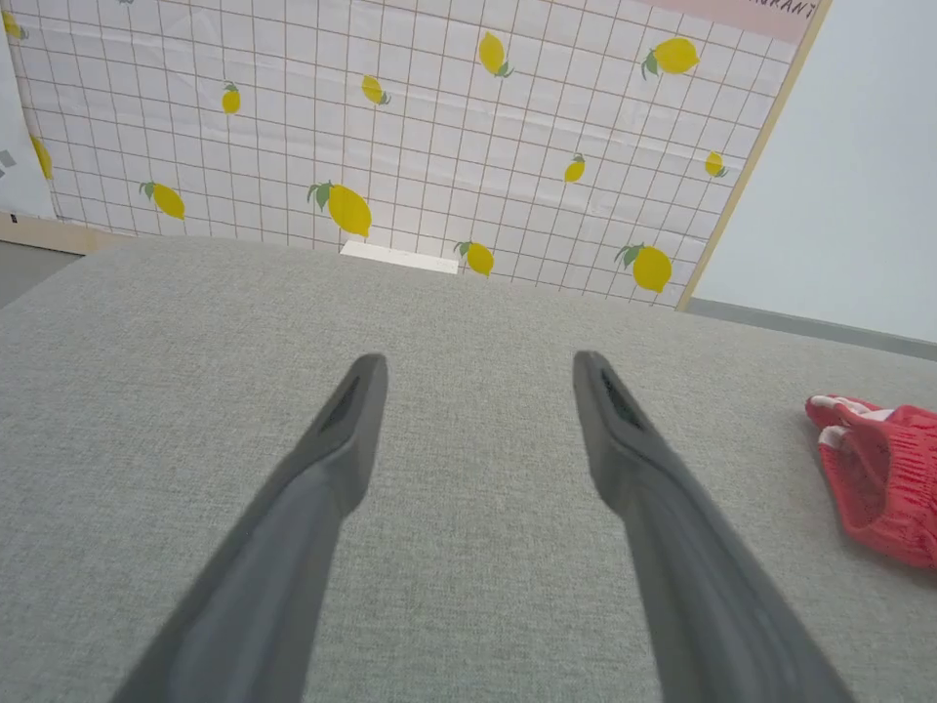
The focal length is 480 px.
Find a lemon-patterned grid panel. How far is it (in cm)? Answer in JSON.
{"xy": [384, 128], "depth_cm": 79.9}
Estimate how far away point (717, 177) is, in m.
0.819
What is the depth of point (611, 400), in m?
0.097
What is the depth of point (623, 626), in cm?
18.0
